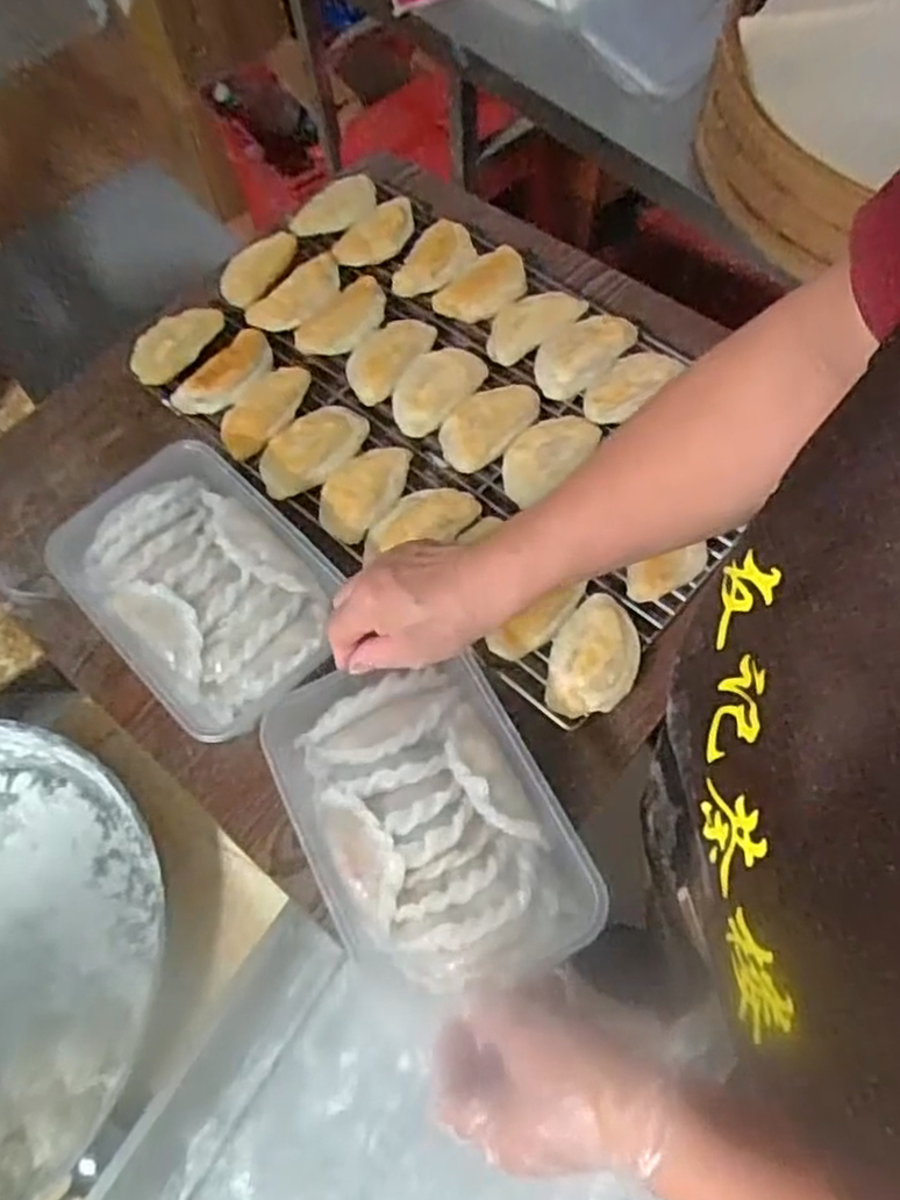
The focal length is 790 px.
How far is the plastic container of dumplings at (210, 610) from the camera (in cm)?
59.0
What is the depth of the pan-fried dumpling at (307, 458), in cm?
66.0
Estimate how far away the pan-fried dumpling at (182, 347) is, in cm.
71.1
